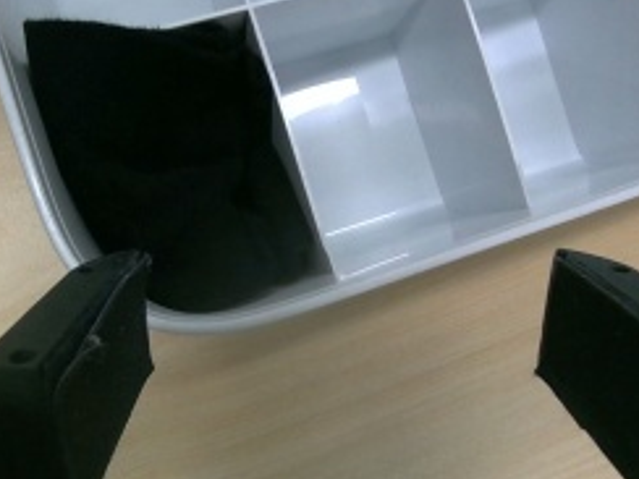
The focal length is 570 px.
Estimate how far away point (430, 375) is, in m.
0.22
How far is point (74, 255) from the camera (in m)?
0.12
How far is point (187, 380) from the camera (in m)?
0.20
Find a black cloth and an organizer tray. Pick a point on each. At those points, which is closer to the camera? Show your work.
Black cloth: at (155, 98), depth ≈ 14.7 cm
Organizer tray: at (522, 77), depth ≈ 22.6 cm
Comparison: 14.7 < 22.6
Answer: black cloth
